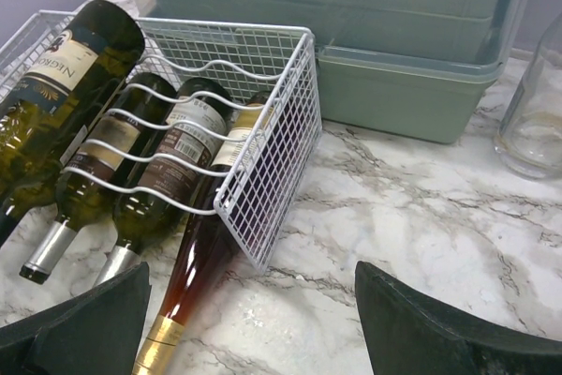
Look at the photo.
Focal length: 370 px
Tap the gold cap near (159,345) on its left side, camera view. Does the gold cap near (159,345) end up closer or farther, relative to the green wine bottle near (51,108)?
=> Farther.
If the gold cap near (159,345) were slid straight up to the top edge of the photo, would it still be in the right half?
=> No.
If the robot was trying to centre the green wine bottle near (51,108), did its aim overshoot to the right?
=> Yes.
